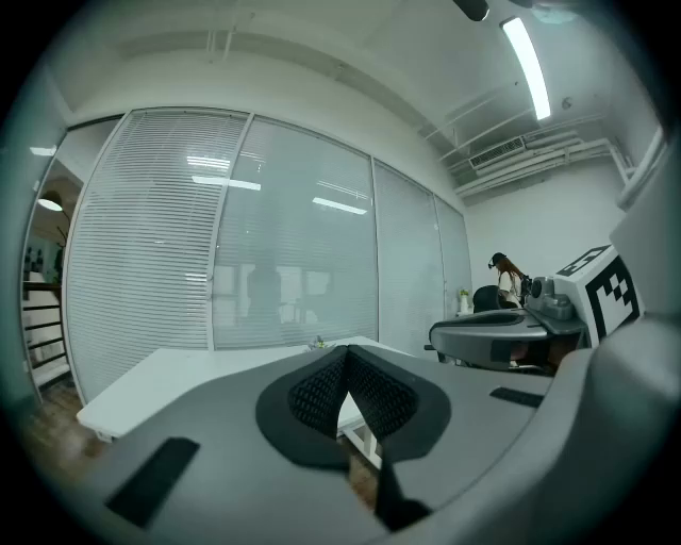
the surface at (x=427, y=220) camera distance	1748 mm.
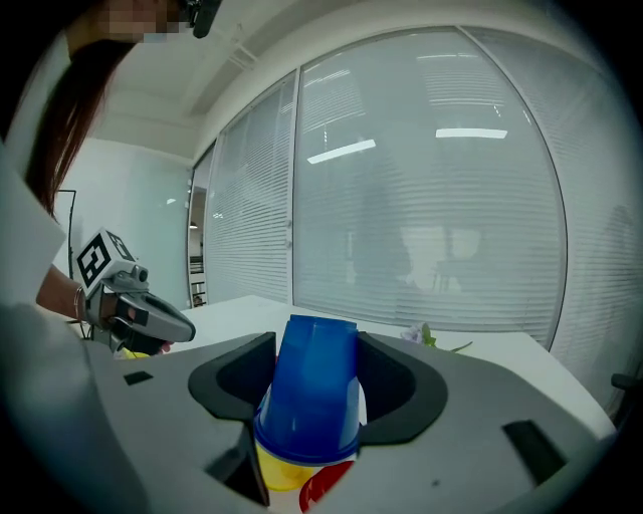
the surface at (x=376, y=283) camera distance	498 mm.
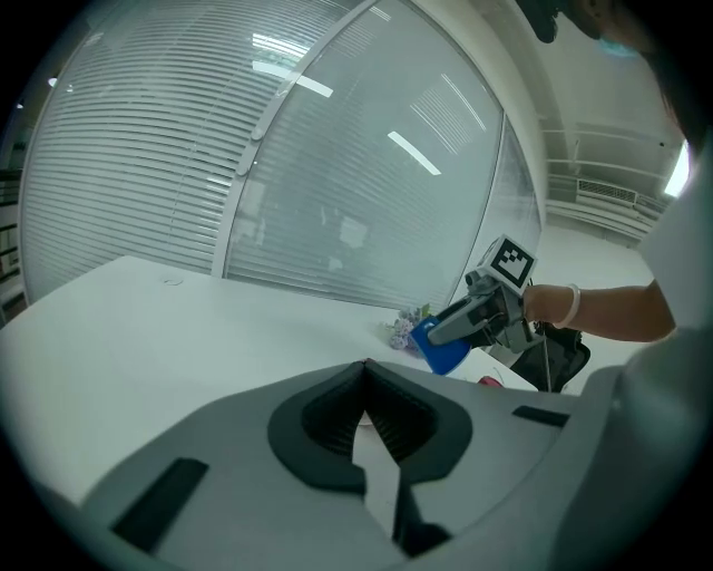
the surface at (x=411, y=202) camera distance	592 mm.
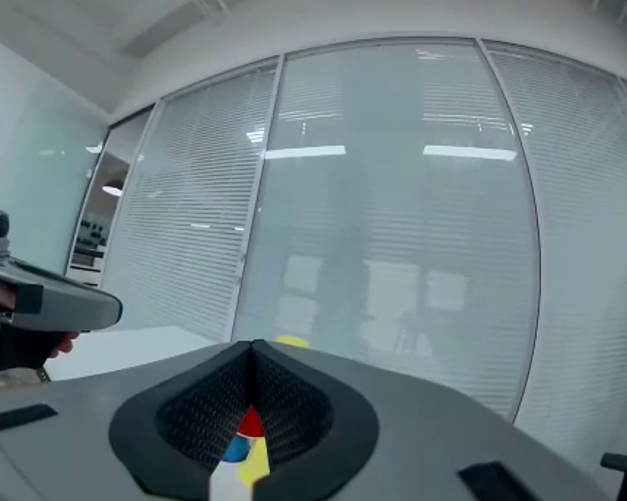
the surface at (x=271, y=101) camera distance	948 mm.
